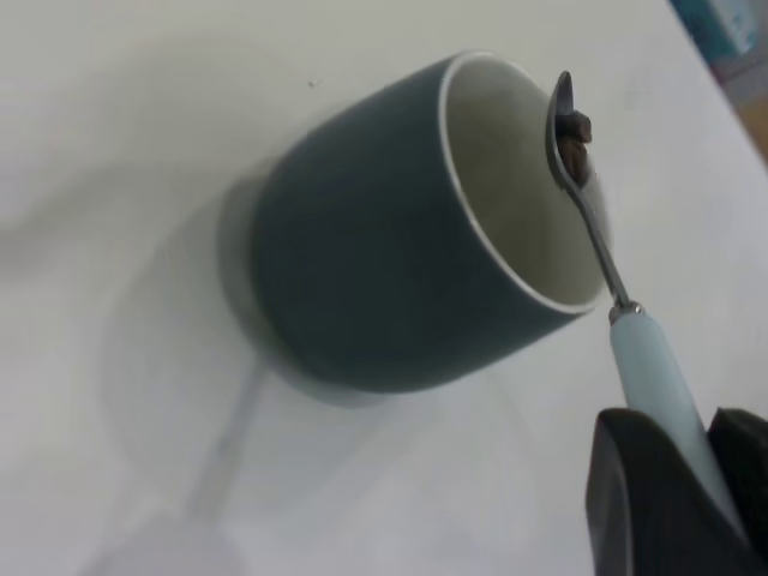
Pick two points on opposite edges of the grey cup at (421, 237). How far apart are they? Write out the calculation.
True size ≈ 8.3 cm
Endpoints: (358, 103), (482, 366)
Size in the image = sqrt((482 - 358)^2 + (366 - 103)^2) = 291 px
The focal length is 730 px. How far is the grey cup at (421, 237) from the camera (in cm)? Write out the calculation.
Depth = focal length * true size / size in the image = 730 * 8.3 / 291 = 20.8 cm
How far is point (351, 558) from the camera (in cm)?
23.1
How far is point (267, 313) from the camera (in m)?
0.229
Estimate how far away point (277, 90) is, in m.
0.272
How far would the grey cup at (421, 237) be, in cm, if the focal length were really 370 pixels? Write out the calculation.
Depth = focal length * true size / size in the image = 370 * 8.3 / 291 = 10.6 cm
